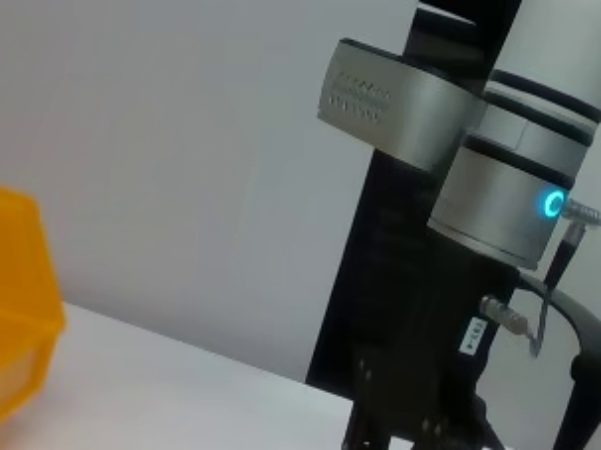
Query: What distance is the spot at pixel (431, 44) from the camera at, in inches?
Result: about 77.2 in
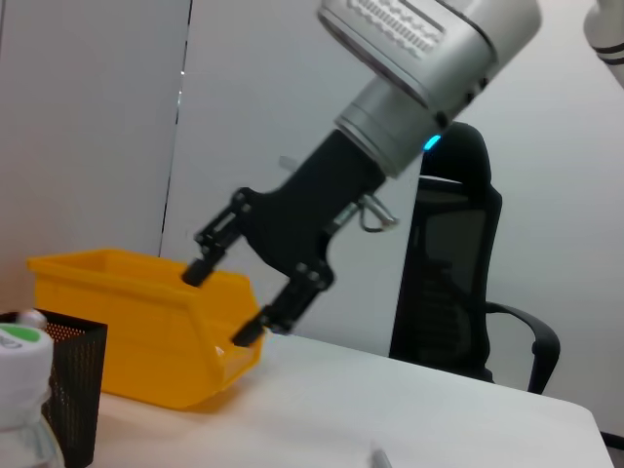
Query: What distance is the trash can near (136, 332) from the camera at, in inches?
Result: about 22.5 in
